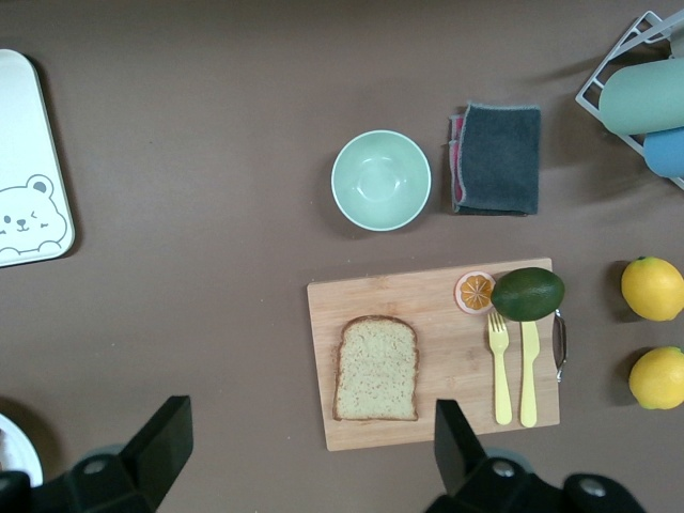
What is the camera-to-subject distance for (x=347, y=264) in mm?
561

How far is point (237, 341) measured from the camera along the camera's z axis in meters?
0.570

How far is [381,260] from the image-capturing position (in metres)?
0.561

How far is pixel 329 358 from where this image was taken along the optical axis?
55.9cm

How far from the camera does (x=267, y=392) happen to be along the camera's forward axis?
578mm

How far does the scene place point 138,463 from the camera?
0.369 feet

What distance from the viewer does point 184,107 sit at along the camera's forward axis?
538 mm

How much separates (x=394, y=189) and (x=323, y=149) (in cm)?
10.9

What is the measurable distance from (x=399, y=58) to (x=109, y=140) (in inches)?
15.57

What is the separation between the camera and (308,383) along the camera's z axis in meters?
0.577

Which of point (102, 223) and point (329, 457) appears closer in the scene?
point (102, 223)

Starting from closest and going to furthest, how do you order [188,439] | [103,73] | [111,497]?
[111,497] → [188,439] → [103,73]

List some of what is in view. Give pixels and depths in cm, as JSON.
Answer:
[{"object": "slice", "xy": [376, 369], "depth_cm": 56.0}]

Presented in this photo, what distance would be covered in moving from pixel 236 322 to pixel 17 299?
30.2cm

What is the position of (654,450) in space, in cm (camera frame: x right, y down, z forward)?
(44.7, 27.7, 59.1)

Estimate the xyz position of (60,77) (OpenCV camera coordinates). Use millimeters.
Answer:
(-369, -235, 533)

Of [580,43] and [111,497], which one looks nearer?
[111,497]

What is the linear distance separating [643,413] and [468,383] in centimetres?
26.4
